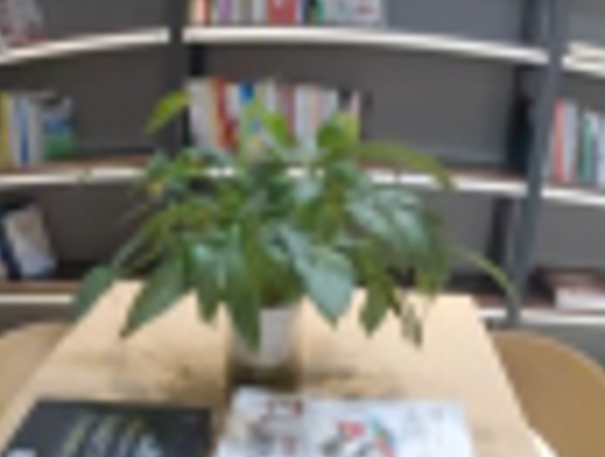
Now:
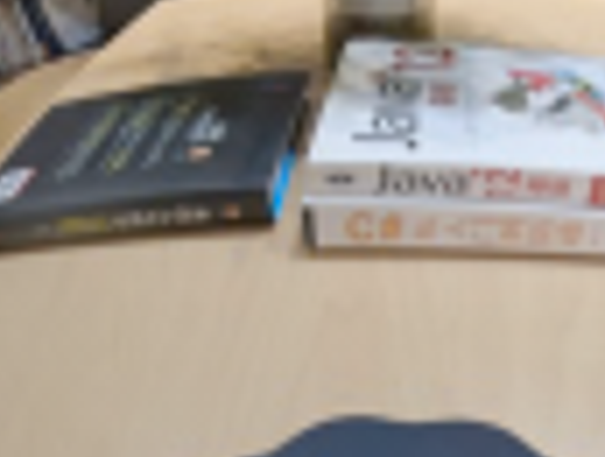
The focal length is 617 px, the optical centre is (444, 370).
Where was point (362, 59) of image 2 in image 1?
[244, 410]
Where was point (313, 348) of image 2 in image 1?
out of view
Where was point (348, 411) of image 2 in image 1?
out of view
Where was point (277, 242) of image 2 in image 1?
out of view
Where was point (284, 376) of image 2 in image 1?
out of view
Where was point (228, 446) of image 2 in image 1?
out of view
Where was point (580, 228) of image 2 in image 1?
out of view
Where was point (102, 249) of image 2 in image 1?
out of view
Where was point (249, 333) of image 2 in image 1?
out of view
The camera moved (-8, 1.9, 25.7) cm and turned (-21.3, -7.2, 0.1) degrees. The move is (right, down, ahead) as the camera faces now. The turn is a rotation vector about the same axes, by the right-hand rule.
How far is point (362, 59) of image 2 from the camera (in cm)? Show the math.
Same point in image 1: (244, 410)
Lens distortion: too large to triangulate
Depth by eye: about 40.1 cm
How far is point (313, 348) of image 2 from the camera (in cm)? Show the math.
Same point in image 1: out of view, so can't triangulate
Depth by eye: about 29.4 cm
